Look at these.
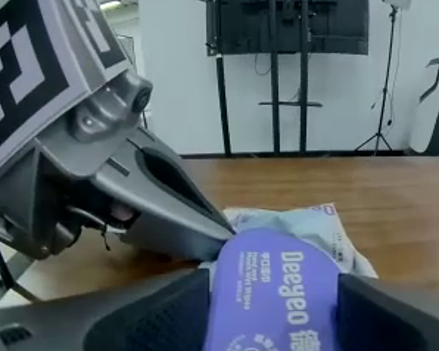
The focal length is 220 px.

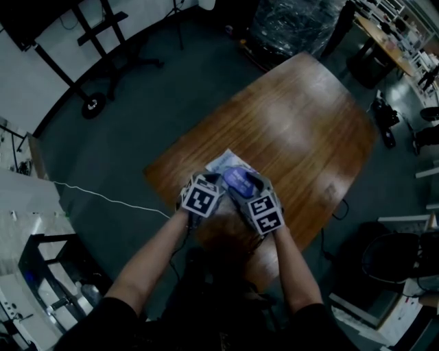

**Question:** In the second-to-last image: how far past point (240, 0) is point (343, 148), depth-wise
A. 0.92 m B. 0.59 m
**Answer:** B. 0.59 m

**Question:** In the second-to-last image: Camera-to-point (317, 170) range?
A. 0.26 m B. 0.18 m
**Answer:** A. 0.26 m

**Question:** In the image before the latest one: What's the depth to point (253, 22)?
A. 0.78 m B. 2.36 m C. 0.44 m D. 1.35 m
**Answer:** D. 1.35 m

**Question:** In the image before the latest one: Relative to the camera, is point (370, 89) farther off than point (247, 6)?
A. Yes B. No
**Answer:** A. Yes

